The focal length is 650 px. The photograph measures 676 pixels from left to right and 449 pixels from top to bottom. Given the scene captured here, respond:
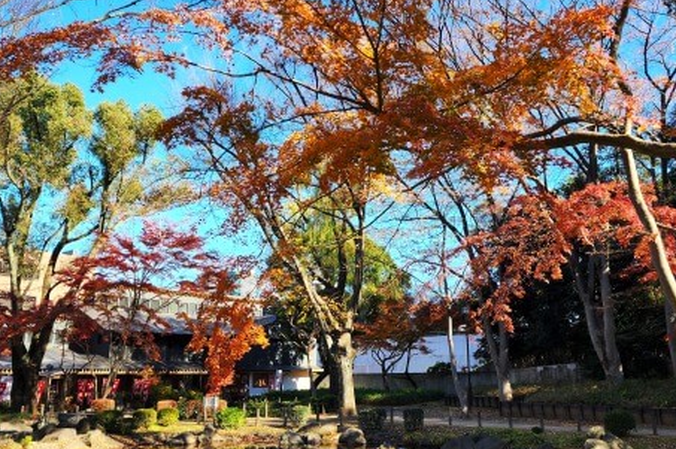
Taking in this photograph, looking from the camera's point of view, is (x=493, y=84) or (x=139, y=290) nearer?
(x=493, y=84)

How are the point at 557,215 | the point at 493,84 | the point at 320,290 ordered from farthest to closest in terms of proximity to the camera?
1. the point at 320,290
2. the point at 557,215
3. the point at 493,84

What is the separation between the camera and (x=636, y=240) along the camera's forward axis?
21843 mm

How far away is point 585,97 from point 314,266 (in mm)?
20724

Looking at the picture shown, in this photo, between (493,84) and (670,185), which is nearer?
(493,84)

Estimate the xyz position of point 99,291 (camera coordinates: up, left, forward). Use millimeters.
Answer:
(-2453, 8716, 24146)

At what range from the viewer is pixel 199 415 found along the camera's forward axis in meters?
28.8

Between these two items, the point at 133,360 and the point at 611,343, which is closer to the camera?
the point at 611,343

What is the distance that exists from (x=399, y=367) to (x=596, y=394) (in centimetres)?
2455

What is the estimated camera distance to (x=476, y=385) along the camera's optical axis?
36413 mm

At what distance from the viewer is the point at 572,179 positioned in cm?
3072

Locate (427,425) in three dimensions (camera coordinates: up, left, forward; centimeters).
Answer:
(-766, -342, 2449)

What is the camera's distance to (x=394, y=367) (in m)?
45.7

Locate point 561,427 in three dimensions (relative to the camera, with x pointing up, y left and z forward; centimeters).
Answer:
(-676, -747, 2124)

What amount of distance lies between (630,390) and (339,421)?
10252 millimetres

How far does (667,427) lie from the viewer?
1897 cm

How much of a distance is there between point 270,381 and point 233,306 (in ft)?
77.9

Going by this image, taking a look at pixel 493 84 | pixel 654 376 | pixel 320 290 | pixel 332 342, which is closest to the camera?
pixel 493 84

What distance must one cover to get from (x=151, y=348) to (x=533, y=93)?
22.2 metres

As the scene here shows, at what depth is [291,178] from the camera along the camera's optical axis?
40.0ft

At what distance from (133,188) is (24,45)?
16083 mm

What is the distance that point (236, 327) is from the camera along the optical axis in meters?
25.6

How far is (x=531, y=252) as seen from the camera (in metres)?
22.7
